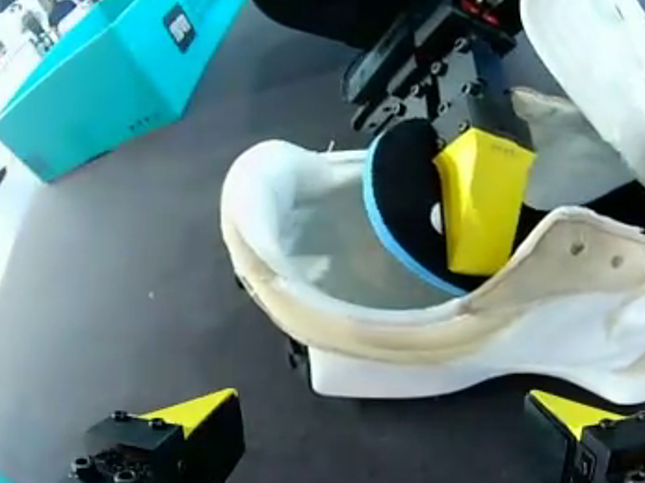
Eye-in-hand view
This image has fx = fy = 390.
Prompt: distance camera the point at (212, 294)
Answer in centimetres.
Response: 26.0 cm

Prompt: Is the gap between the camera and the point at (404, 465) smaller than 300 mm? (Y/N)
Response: Y

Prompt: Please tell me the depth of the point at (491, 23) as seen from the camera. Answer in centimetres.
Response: 11.8 cm

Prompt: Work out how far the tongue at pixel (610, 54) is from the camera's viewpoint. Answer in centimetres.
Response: 8.6 cm

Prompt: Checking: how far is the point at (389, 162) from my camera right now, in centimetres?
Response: 10.9 cm

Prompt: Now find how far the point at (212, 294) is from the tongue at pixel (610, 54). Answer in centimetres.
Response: 25.4 cm

